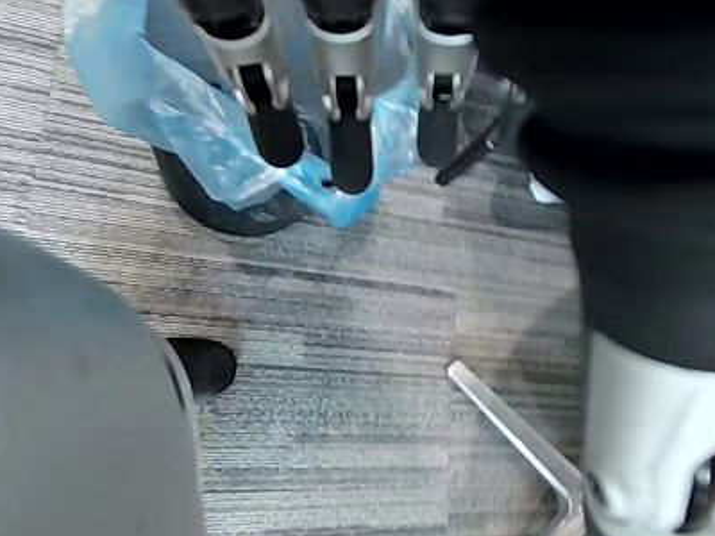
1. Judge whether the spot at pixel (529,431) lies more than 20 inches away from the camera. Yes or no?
yes
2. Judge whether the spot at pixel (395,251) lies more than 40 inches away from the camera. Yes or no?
no
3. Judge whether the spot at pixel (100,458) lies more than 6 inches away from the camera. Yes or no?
no
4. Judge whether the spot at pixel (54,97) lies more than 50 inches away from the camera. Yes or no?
no
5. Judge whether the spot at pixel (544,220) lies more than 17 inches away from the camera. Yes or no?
yes
